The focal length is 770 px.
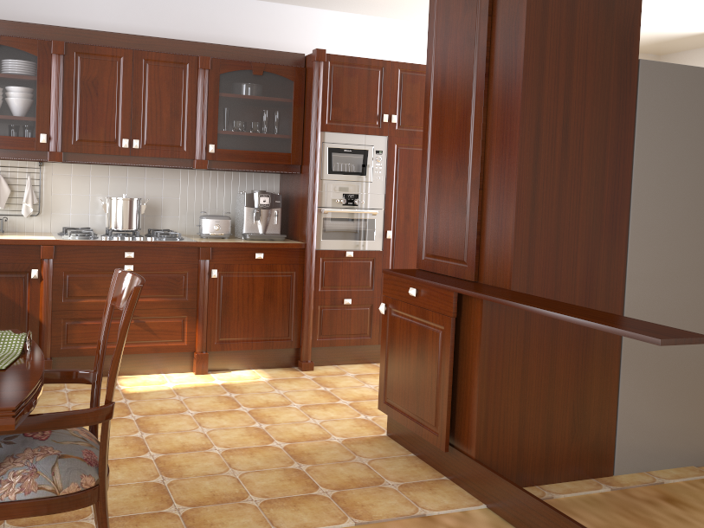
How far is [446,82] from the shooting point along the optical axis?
11.2 feet

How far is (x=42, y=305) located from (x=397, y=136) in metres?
2.46

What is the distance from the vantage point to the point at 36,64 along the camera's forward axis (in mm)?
4253

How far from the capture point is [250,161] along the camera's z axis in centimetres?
481

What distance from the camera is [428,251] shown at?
3562mm

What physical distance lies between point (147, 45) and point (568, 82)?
262 cm

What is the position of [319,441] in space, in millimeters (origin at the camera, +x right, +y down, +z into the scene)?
(-152, 815, 3553)

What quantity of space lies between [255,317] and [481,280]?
1996 mm

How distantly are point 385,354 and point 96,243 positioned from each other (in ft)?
6.11

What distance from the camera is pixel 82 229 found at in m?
4.70

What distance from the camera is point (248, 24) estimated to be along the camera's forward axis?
518cm

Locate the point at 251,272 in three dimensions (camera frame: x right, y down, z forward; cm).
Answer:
(-63, 5, 477)

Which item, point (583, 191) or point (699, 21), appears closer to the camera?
point (583, 191)

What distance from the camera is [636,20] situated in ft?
10.3

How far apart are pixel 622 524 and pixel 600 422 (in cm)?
50

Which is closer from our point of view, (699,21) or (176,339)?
(176,339)

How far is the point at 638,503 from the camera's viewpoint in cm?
307

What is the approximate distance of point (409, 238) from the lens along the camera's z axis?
17.0ft

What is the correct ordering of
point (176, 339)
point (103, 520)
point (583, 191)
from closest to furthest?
point (103, 520) → point (583, 191) → point (176, 339)

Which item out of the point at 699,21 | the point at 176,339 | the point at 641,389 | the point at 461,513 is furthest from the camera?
the point at 699,21

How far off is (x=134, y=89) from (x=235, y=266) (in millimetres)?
1222

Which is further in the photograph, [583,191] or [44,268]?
[44,268]

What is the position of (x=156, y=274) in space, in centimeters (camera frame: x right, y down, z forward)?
(-117, 6, 454)
